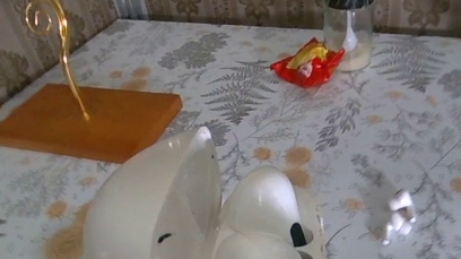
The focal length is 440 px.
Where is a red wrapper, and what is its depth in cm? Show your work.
Position in the image: (310, 68)
Endpoints: (300, 48), (322, 83)
Apparent span = √((322 - 300)² + (83 - 48)²) = 41 px
Physical span ≈ 5.2 cm
Distance from the camera = focal length × physical span / apparent span = 440 × 5.2 / 41 = 55.8 cm
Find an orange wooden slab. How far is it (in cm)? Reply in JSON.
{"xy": [129, 119], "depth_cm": 53.1}
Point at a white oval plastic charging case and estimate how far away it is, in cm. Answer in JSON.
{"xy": [157, 231], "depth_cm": 6.1}
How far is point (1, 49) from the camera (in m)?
0.629
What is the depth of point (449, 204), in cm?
39.9
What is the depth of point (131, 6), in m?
0.846
